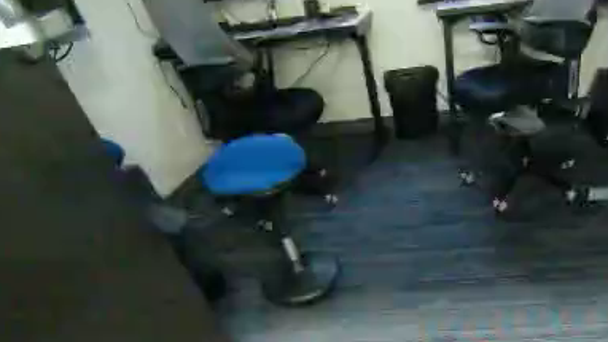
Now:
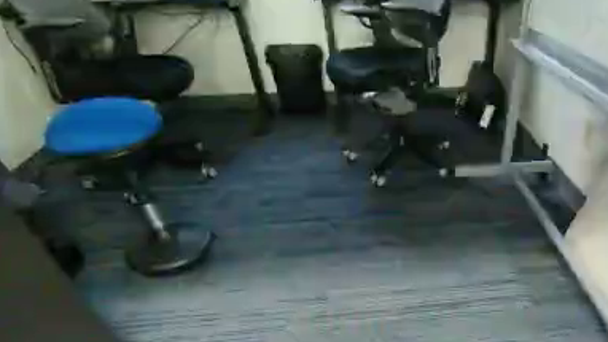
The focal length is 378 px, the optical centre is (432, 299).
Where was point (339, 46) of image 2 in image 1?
[458, 67]
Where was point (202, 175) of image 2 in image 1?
[326, 202]
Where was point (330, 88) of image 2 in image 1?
[444, 109]
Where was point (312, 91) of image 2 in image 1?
[426, 113]
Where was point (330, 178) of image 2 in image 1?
[448, 203]
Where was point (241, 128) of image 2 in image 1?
[358, 152]
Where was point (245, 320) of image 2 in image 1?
out of view
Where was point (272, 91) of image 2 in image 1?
[388, 115]
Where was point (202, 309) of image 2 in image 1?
out of view
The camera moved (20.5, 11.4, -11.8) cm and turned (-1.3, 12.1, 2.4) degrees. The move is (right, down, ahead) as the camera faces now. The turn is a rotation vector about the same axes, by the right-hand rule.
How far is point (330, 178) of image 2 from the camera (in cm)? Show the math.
Match in image 1: (448, 203)
Lens distortion: small
With the camera's turn undone = (448, 203) rotated by (1.3, -12.1, -2.4) degrees = (363, 193)
Parallax in x = 363 − 330 = 33 px
Pixels from centre = 363 − 432 = -69 px
Depth = (focal length × move right − pixels from centre × move ahead) / parallax = (378 × 20.5 − (-69) × (-11.8)) / 33 = (7749 − 814.2) / 33 = 6934.8 / 33 = 210.1 cm
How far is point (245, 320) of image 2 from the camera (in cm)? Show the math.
Match in image 1: out of view, so can't triangulate
Depth ≈ 132.4 cm
